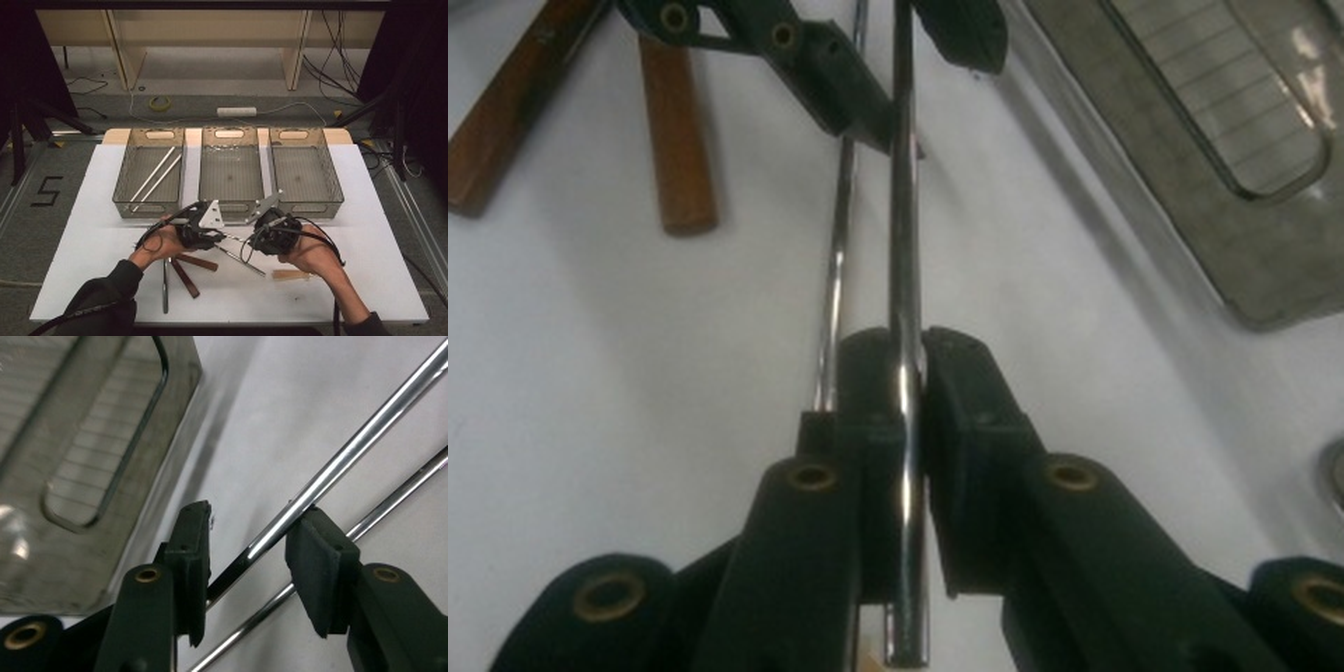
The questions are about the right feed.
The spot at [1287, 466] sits 19 centimeters from the camera.
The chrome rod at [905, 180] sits 14 centimeters from the camera.
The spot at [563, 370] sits 17 centimeters from the camera.
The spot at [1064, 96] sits 20 centimeters from the camera.
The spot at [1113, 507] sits 7 centimeters from the camera.
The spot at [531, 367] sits 17 centimeters from the camera.
